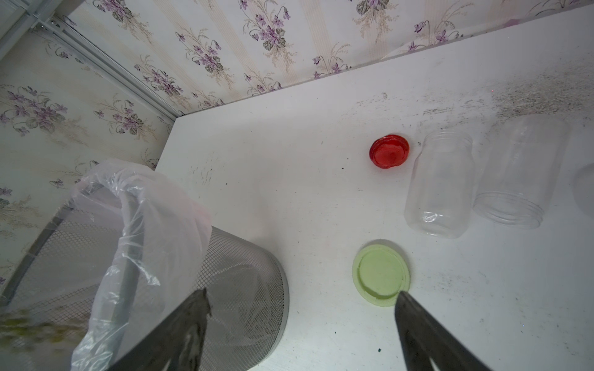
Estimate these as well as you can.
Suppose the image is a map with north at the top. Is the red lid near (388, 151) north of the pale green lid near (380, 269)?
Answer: yes
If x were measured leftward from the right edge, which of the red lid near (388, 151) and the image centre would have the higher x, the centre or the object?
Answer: the centre
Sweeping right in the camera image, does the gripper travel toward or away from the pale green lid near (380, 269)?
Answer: toward
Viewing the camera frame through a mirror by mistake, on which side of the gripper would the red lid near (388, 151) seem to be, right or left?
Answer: left
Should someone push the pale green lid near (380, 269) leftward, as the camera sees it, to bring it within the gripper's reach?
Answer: yes
